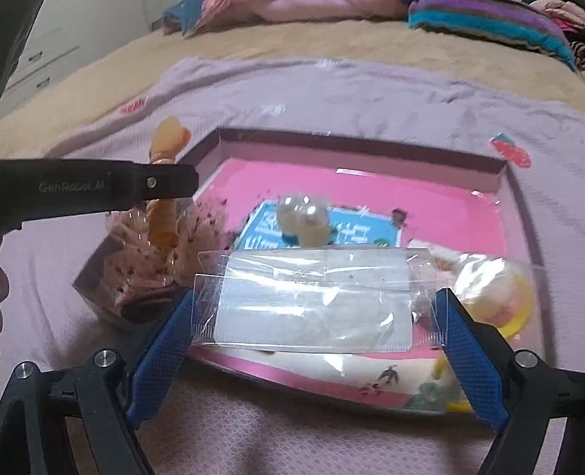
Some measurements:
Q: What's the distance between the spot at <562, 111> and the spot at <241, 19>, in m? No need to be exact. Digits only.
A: 1.16
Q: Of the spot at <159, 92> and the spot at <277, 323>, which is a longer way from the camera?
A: spot at <159, 92>
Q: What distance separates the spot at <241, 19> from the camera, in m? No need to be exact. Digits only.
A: 1.05
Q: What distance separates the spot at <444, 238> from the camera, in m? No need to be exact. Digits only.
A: 0.24
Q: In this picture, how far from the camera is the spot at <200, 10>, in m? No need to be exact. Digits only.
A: 1.01
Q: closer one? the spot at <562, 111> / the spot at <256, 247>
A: spot at <256, 247>
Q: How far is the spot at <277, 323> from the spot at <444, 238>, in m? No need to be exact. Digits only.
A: 0.18
